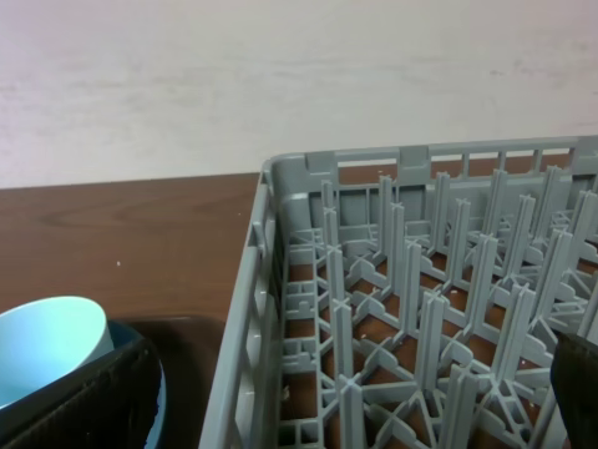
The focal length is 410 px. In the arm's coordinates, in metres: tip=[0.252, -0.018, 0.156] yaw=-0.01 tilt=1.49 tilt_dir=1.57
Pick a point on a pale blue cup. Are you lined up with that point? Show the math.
Pale blue cup: pixel (25, 356)
Spot straight below the gripper: below the picture
Gap right in the picture ≈ -0.189 m
Gap up in the picture ≈ 0.096 m
Picture right, in the arm's axes = (cos(yaw), sin(yaw)) = (cos(-0.01), sin(-0.01)) = (1.000, -0.010)
Picture up, in the arm's axes = (-sin(yaw), cos(yaw)) = (0.010, 1.000)
Move = gap right × picture right + gap up × picture up = -0.189 × (1.000, -0.010) + 0.096 × (0.010, 1.000) = (-0.188, 0.098) m
Goal = tip + move = (0.252, -0.018) + (-0.188, 0.098) = (0.064, 0.080) m
Distance to move = √((-0.188)² + 0.098²) = 0.212 m
Lined up (within 0.02 m)? 0.212 ≥ 0.02, so no
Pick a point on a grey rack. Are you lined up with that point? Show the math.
Grey rack: pixel (474, 275)
Spot straight below the gripper: below the picture
Gap right in the picture ≈ 0.091 m
Gap up in the picture ≈ 0.188 m
Picture right, in the arm's axes = (cos(yaw), sin(yaw)) = (cos(-0.01), sin(-0.01)) = (1.000, -0.010)
Picture up, in the arm's axes = (-sin(yaw), cos(yaw)) = (0.010, 1.000)
Move = gap right × picture right + gap up × picture up = 0.091 × (1.000, -0.010) + 0.188 × (0.010, 1.000) = (0.093, 0.187) m
Goal = tip + move = (0.252, -0.018) + (0.093, 0.187) = (0.345, 0.169) m
Distance to move = √(0.093² + 0.187²) = 0.209 m
Lined up (within 0.02 m)? 0.209 ≥ 0.02, so no
